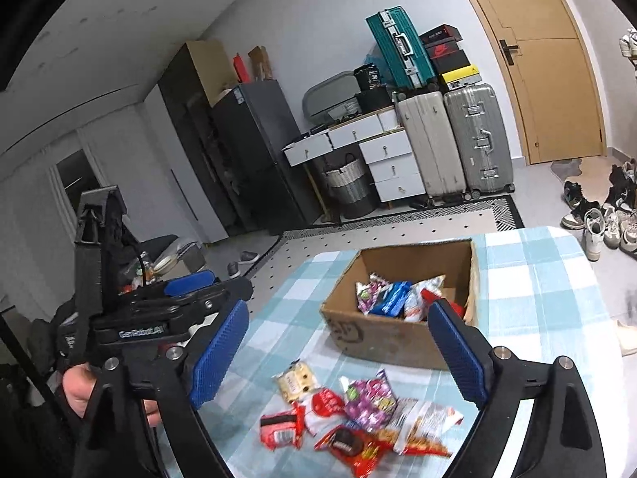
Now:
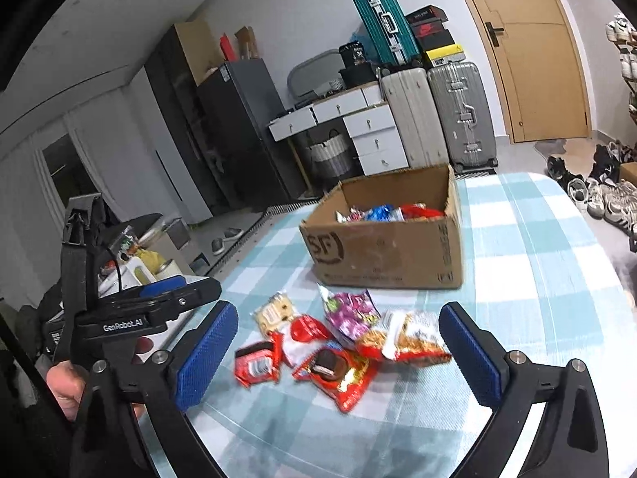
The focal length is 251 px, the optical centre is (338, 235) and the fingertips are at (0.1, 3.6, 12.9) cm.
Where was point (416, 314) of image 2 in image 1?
[426, 416]
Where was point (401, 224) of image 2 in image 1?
[420, 323]
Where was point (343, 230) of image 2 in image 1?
[363, 321]
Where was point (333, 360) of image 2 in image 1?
[351, 439]
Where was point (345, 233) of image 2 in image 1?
[365, 323]
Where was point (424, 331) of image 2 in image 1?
[431, 434]
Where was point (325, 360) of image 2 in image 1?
[344, 439]
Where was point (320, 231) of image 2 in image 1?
[341, 318]
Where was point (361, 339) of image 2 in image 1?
[376, 434]
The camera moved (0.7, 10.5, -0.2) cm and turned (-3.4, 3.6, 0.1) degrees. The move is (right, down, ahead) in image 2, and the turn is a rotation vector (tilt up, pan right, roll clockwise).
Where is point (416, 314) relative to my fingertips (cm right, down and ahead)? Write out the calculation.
Match in image 1: (426, 416)
Lens distortion: too large to triangulate
Depth: about 21.9 cm
Right of the camera: about 7.4 cm
Down from the camera: about 7.4 cm
From the fingertips = (right, down, depth) - fingertips = (7.4, 7.4, 21.9) - (0.1, 3.6, 12.9) = (7.3, 3.8, 9.0) cm
Between the fingers? no
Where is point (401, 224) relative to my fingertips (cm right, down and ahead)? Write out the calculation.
Match in image 1: (420, 323)
Lens distortion: too large to triangulate
Depth: about 29.4 cm
Right of the camera: about 7.6 cm
Down from the camera: about -1.3 cm
From the fingertips = (right, down, depth) - fingertips = (7.6, -1.3, 29.4) - (0.1, 3.6, 12.9) = (7.5, -4.9, 16.5) cm
Between the fingers? no
